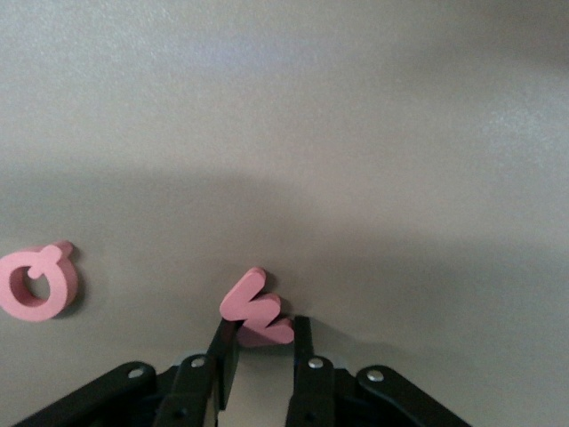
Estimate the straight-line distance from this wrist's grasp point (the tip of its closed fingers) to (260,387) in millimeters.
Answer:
18

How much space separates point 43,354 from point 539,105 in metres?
0.240

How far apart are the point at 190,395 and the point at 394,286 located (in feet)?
0.310

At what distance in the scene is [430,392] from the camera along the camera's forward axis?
16.1 cm

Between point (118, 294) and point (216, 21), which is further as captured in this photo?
point (118, 294)

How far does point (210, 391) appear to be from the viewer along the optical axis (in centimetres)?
9.7

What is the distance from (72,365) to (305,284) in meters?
0.115

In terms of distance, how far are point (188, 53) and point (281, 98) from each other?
1.57 inches

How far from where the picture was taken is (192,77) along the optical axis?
135mm

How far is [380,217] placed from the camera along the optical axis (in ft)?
0.474

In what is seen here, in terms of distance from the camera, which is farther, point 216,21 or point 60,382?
point 60,382

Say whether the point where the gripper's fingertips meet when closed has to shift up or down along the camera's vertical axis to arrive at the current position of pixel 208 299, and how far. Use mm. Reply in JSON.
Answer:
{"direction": "up", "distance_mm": 26}

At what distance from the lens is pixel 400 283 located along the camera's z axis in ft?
0.492

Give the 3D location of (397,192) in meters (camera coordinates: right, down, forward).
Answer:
(0.046, -0.010, 0.143)

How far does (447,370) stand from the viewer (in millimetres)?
158

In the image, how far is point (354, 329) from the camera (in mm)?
154

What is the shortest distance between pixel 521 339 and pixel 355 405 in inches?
3.86

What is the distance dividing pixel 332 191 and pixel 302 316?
0.057 metres

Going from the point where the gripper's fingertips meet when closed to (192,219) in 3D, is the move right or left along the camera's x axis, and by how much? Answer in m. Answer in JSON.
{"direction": "left", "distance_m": 0.030}

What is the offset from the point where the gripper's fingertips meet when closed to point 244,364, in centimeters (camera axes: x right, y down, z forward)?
(-1.0, 0.5, -0.6)

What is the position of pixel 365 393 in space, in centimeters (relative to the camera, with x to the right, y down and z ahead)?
(2.4, 5.4, 10.5)

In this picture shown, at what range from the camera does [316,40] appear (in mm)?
132

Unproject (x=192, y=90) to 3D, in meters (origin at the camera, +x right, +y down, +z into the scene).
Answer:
(-0.037, -0.050, 0.136)

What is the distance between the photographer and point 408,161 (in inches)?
5.51
